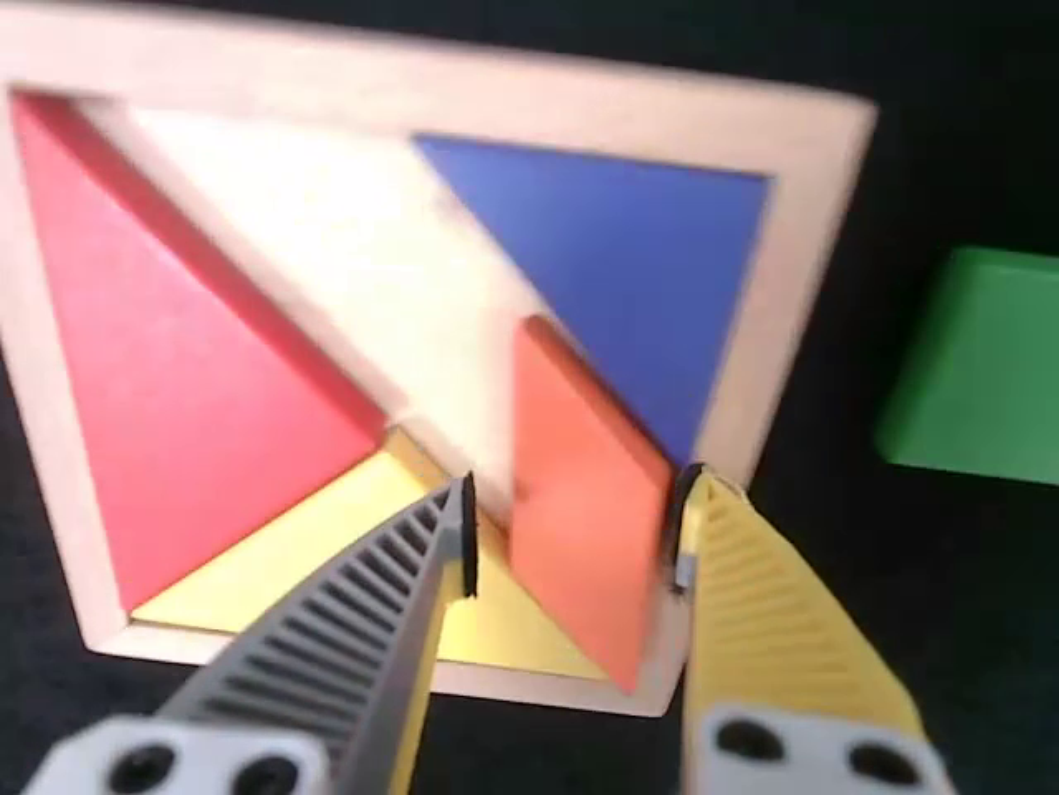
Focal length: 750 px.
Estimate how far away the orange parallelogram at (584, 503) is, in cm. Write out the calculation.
Actual size ≈ 2.6 cm
Opposite edges: (514, 501), (669, 506)
Size in pixels = √((669 - 514)² + (506 - 501)²) = 155 px
Depth = focal length × actual size / size in pixels = 750 × 2.6 / 155 = 12.6 cm
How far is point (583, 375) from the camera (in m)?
0.115
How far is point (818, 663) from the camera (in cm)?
8.5
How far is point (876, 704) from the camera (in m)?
0.079
